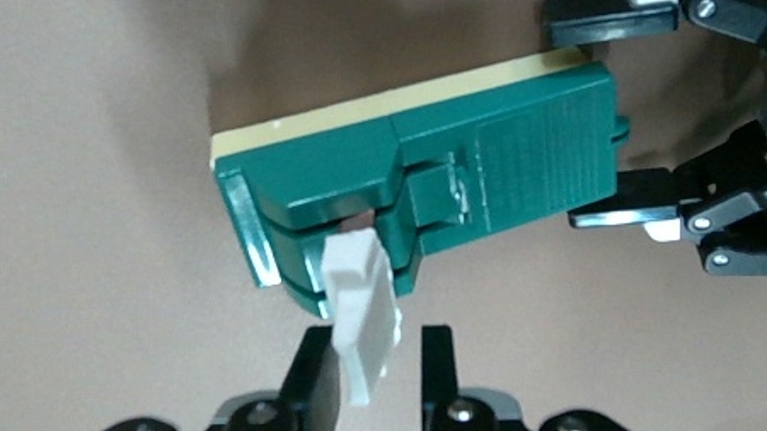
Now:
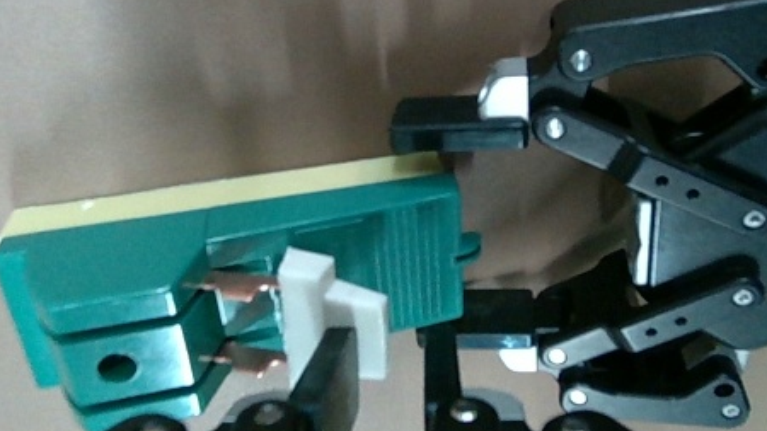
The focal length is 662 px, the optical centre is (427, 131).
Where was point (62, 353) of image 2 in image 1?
[295, 247]
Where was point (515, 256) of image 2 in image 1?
[650, 138]
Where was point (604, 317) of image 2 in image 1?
[746, 183]
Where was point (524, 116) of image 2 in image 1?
[673, 0]
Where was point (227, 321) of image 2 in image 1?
[418, 212]
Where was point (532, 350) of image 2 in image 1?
[677, 219]
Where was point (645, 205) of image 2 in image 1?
out of view
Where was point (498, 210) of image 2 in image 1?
[631, 96]
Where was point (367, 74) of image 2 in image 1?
out of view
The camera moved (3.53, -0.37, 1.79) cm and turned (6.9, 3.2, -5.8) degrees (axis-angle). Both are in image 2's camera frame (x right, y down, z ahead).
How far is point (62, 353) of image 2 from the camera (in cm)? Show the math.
In image 1: (295, 247)
Lens distortion: small
With the camera's turn undone = (295, 247) rotated by (-6.9, -3.2, 5.8) degrees = (236, 317)
Shift in x = 236 - 62 = 174 px
Pixels from centre = 236 - 427 = -191 px
Depth = (focal length * move right - pixels from centre * move ahead) / shift = (662 * 3.53 - (-191) * 1.79) / 174 = (2336.86 - (-341.89)) / 174 = 2678.75 / 174 = 15.4 cm
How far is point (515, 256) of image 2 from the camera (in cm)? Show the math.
In image 1: (650, 138)
Lens distortion: small
With the camera's turn undone = (650, 138) rotated by (-6.9, -3.2, 5.8) degrees = (606, 238)
Shift in x = 606 - 515 = 91 px
Pixels from centre = 606 - 427 = 179 px
Depth = (focal length * move right - pixels from centre * move ahead) / shift = (662 * 3.53 - 179 * 1.79) / 91 = (2336.86 - 320.41) / 91 = 2016.45 / 91 = 22.2 cm
